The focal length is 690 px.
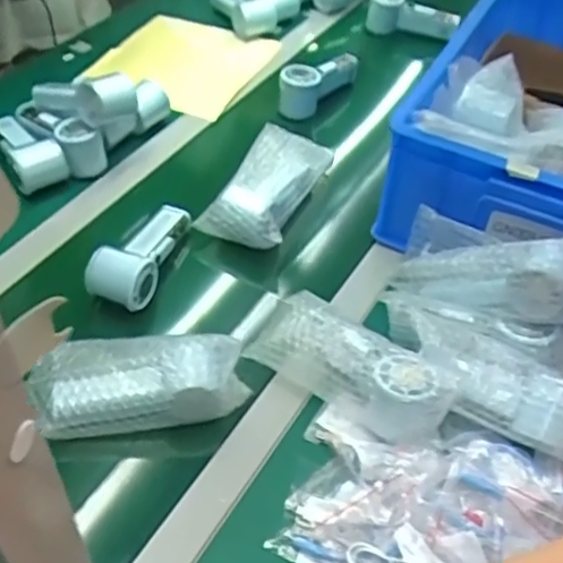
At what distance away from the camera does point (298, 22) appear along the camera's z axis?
1.166 meters

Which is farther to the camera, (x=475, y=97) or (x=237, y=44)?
(x=237, y=44)

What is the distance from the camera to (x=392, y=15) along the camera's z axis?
1151 mm

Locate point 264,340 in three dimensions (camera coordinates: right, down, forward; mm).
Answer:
(-17, 57, 662)

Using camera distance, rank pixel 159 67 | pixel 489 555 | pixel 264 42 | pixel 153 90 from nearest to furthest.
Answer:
pixel 489 555
pixel 153 90
pixel 264 42
pixel 159 67

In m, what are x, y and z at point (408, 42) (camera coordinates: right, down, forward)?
(0.221, -0.417, 1.209)

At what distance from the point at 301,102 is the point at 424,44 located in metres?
0.352

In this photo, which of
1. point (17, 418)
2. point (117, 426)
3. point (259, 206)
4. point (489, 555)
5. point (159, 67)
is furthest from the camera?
point (159, 67)

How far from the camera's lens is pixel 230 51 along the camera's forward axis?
45.37 inches

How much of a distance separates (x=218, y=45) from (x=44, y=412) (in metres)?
0.763

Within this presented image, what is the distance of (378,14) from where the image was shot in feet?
3.789

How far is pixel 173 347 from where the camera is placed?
1.986 ft

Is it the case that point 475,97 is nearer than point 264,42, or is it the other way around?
point 475,97

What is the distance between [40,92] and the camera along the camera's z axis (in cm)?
86.9

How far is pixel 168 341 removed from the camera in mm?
617

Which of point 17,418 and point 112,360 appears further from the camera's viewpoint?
point 112,360

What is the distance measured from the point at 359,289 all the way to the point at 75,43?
24.62 inches

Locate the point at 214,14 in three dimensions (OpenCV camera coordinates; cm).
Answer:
(-11.1, -44.5, 114.4)

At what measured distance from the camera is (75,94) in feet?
2.702

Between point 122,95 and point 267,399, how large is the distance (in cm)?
39.9

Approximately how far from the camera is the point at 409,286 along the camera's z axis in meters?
0.710

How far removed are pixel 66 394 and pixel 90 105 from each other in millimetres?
365

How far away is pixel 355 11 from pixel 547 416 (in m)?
0.830
